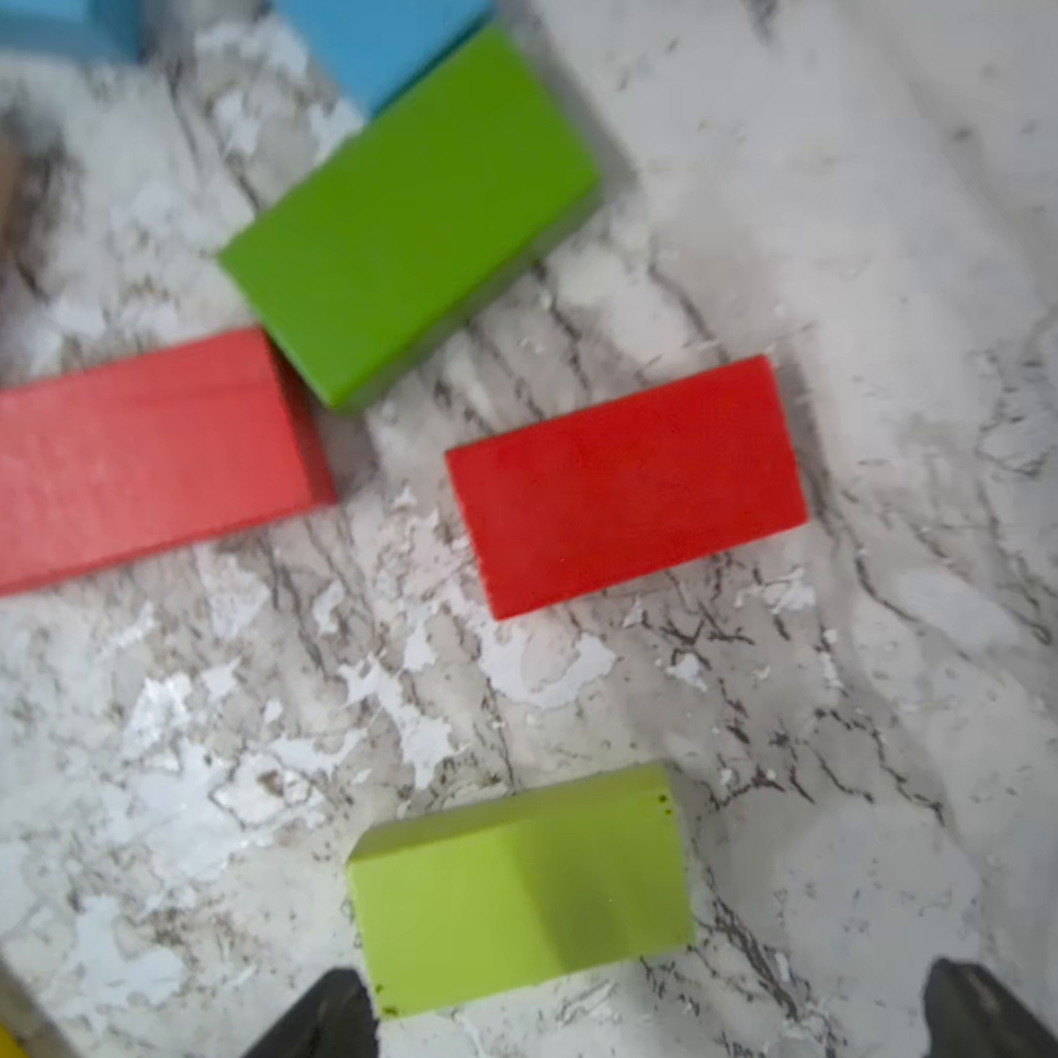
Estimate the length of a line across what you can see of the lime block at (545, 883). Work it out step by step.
Physical span ≈ 6.1 cm
Opposite edges: (358, 931), (686, 848)
Span in the image = √((686 − 358)² + (931 − 848)²) = 338 px
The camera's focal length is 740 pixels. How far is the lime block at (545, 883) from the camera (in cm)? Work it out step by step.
Distance from the camera = focal length × physical span / span in the image = 740 × 6.1 / 338 = 13.4 cm
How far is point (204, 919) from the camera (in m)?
0.145
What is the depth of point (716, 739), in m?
0.152
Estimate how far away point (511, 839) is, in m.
0.134
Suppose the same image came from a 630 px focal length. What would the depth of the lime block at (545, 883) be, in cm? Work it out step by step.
Distance from the camera = focal length × physical span / span in the image = 630 × 6.1 / 338 = 11.4 cm
